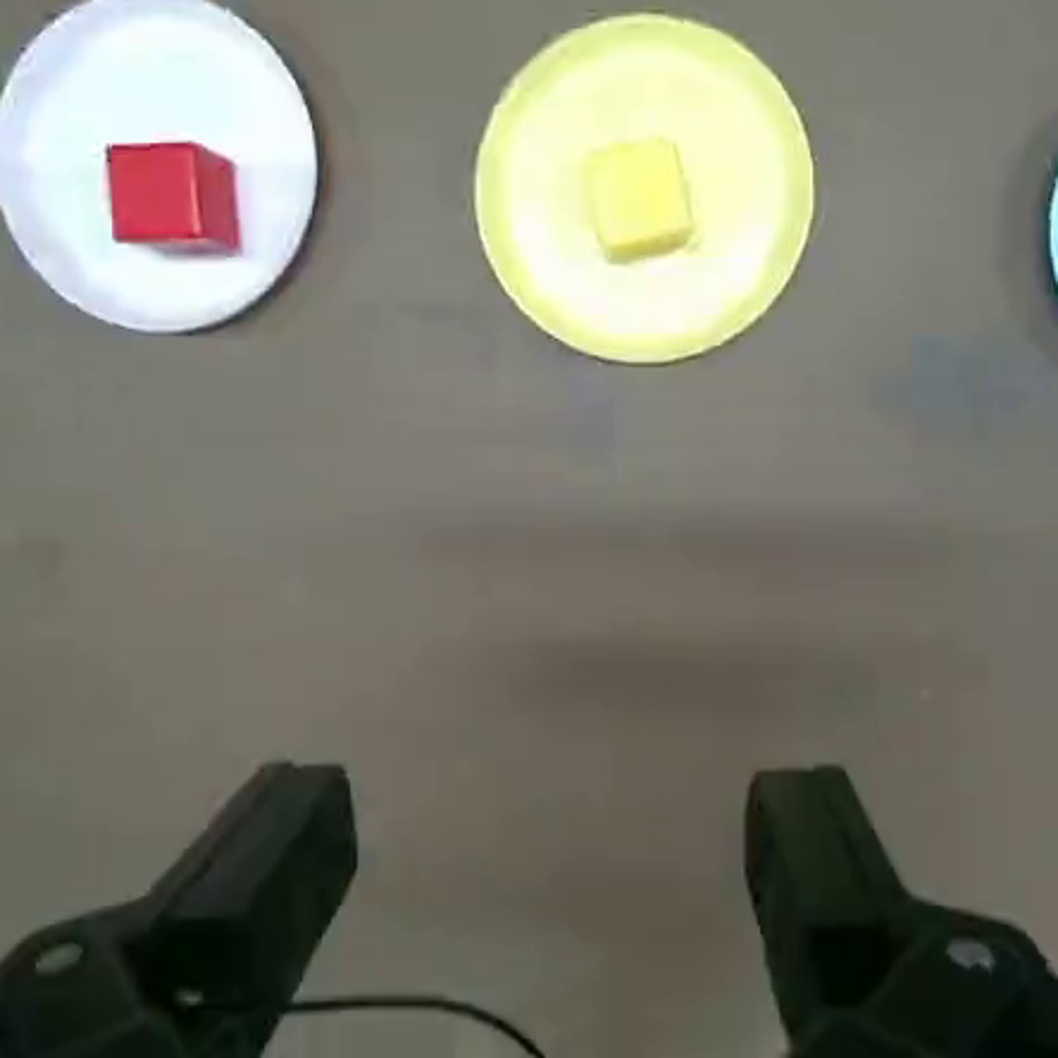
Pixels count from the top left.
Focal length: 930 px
the yellow cube at (x=637, y=187) width: 0.052 meters.
